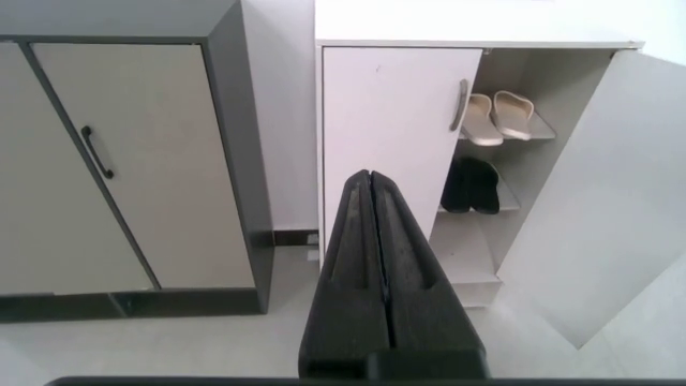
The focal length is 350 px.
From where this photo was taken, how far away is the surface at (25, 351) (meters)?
It's roughly 1.098 m from the lens.
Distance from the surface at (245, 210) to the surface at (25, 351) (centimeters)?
approx 88.9 cm
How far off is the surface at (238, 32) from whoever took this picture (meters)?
I'd estimate 0.820 m.
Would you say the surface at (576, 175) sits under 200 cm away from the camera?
yep
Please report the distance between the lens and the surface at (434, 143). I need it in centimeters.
I'd estimate 75.8 cm.
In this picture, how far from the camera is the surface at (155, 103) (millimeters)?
Close to 660 mm.
